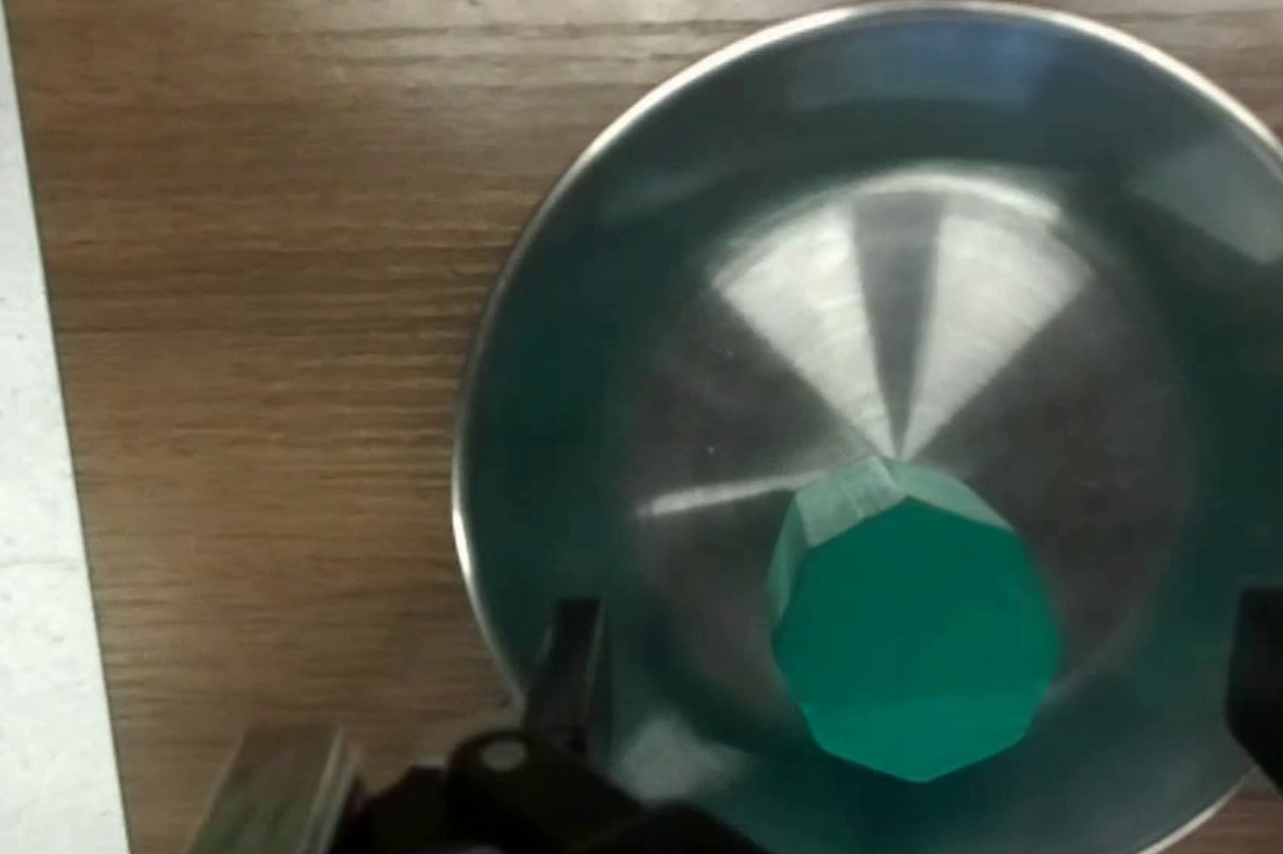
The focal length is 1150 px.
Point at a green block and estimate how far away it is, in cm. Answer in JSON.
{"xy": [917, 634], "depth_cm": 14.5}
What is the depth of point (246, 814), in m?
0.10
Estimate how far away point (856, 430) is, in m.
0.19
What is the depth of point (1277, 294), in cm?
16.3
